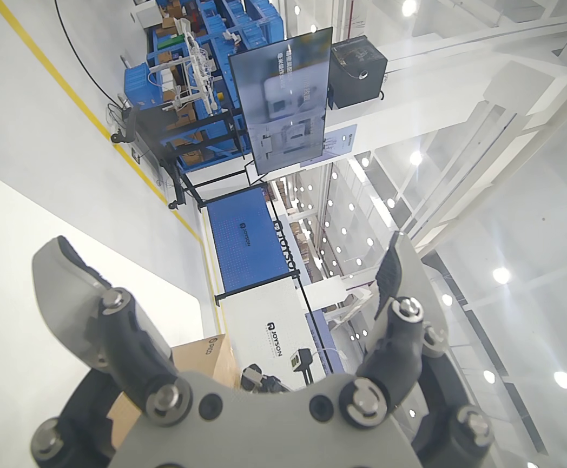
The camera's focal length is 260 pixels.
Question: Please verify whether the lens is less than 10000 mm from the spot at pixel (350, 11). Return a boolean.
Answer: True

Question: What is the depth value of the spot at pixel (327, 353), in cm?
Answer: The depth is 305.0 cm.

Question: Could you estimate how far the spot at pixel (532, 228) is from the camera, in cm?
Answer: 440.2 cm.

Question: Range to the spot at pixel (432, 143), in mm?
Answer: That's 5040 mm.

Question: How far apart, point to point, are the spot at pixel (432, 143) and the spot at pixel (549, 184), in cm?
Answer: It comes to 195.3 cm.

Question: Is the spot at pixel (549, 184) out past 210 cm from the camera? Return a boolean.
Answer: True

